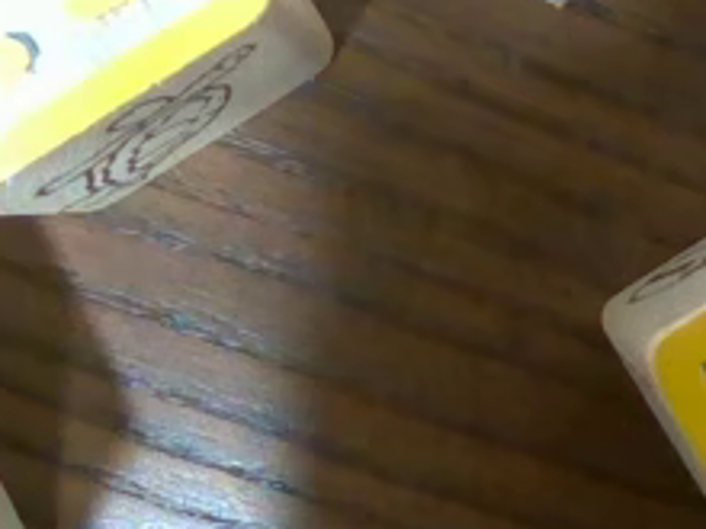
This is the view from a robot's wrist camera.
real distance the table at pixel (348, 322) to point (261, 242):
1.1 centimeters.
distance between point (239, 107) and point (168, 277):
2.0 centimeters.
